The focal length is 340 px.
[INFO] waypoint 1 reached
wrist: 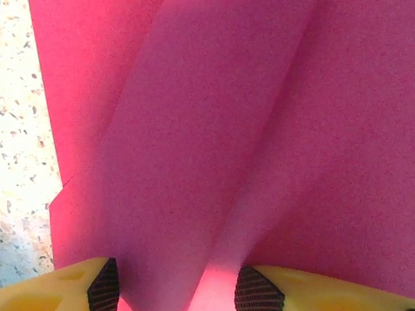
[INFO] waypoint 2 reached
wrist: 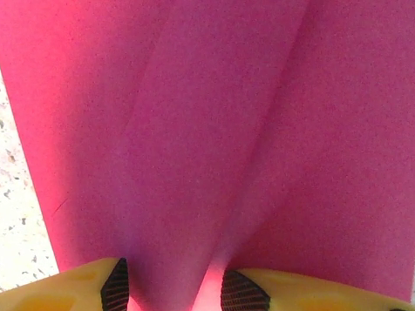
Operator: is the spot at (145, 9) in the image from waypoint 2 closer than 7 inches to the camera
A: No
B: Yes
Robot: B: Yes
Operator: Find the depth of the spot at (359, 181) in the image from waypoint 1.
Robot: 3 inches
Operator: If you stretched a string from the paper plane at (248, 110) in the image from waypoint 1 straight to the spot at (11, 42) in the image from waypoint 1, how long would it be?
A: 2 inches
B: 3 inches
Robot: B: 3 inches
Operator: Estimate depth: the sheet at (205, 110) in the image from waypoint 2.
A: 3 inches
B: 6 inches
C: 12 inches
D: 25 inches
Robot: A: 3 inches
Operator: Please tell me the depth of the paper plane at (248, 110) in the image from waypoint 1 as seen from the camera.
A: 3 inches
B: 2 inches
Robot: A: 3 inches
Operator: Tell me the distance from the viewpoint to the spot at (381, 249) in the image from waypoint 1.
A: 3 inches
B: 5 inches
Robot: A: 3 inches
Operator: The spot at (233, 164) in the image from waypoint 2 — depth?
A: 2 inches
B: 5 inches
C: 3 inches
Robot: C: 3 inches
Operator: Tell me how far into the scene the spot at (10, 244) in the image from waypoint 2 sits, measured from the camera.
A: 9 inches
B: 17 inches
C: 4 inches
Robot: C: 4 inches
